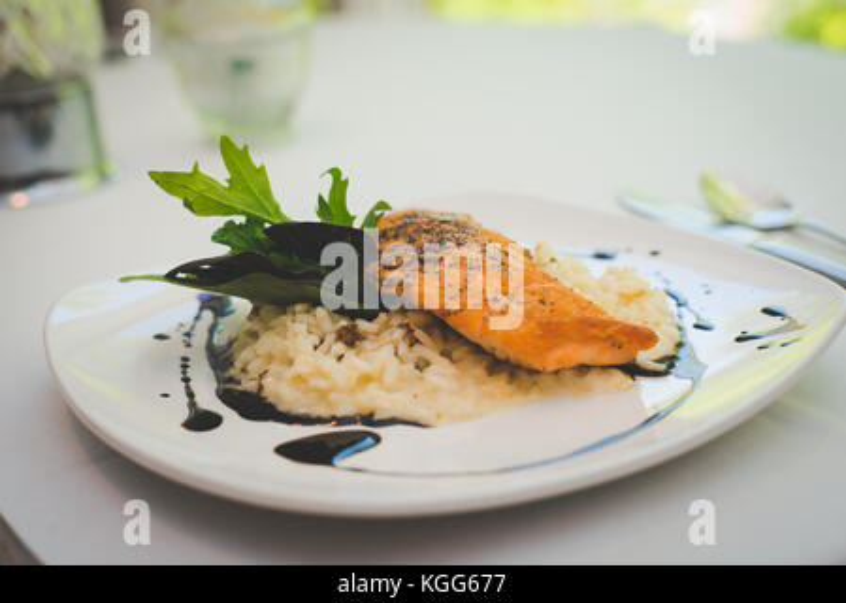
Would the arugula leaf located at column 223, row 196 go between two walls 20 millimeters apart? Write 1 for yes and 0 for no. 0
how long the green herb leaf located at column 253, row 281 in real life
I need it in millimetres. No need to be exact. The longest visible dimension of the green herb leaf located at column 253, row 281 is 112 millimeters.
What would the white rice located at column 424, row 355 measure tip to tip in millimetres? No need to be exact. The longest side of the white rice located at column 424, row 355 is approximately 185 millimeters.
